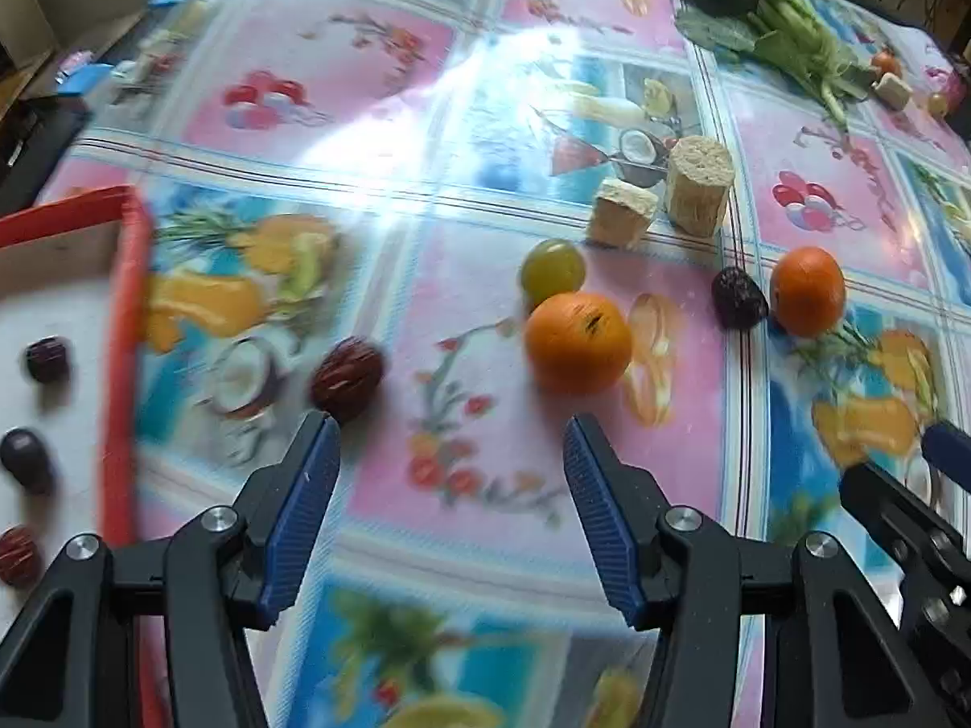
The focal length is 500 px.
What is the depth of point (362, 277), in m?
0.196
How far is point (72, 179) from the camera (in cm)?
21.9
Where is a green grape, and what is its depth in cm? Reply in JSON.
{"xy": [553, 267], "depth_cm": 17.5}
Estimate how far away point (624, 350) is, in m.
0.149
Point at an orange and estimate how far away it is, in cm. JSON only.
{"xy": [575, 335], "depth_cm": 15.0}
